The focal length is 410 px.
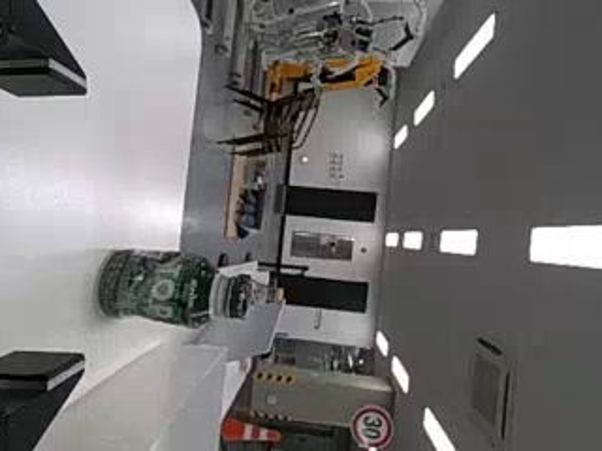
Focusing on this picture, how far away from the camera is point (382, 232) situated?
34.274 ft

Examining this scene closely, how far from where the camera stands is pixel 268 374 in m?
8.02

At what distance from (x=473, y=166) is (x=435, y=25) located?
389.4 centimetres

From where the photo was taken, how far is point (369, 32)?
11.755 feet

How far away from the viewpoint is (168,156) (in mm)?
497

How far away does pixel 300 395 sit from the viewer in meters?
7.83

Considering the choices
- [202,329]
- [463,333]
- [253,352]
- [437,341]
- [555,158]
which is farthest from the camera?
[437,341]

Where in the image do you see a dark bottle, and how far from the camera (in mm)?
[157, 286], 341 mm

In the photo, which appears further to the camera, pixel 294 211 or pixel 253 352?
pixel 294 211

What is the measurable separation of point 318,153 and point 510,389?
25.374 feet

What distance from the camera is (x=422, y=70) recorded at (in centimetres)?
811.4

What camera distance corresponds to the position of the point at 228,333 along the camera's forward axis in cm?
109.1

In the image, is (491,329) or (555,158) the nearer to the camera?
(555,158)

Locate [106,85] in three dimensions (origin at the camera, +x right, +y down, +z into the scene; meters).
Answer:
(-0.168, -0.121, 0.339)

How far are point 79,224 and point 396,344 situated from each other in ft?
27.42

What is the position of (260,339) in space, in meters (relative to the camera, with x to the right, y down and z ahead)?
(-0.099, 0.276, 0.982)

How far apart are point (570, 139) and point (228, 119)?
3.04 meters

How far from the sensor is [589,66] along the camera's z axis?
2.92 meters
